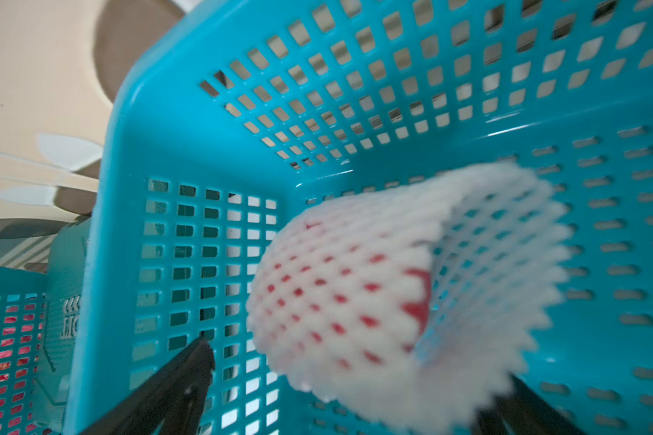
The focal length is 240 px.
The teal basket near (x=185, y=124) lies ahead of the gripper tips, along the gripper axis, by 7.1 centimeters.
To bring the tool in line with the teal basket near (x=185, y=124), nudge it left.
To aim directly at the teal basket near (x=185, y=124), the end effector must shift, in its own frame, up.
